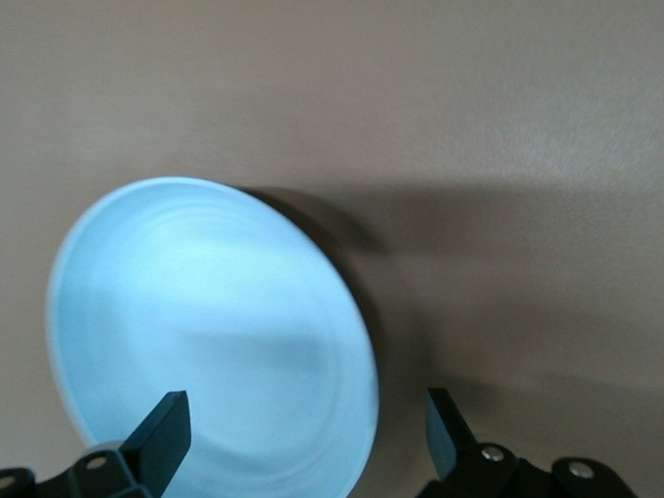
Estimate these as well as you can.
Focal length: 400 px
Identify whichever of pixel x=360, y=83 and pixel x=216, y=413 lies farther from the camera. pixel x=216, y=413
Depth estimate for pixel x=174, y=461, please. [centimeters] 13.5 centimeters
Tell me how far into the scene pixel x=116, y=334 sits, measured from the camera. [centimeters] 25.7 centimeters
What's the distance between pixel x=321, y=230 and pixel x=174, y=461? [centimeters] 11.9 centimeters
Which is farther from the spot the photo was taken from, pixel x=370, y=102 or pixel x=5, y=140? pixel x=5, y=140
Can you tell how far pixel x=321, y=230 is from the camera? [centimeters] 20.8 centimeters
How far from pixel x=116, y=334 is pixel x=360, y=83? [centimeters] 21.4 centimeters
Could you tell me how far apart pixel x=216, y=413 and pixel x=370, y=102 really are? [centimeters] 20.0 centimeters
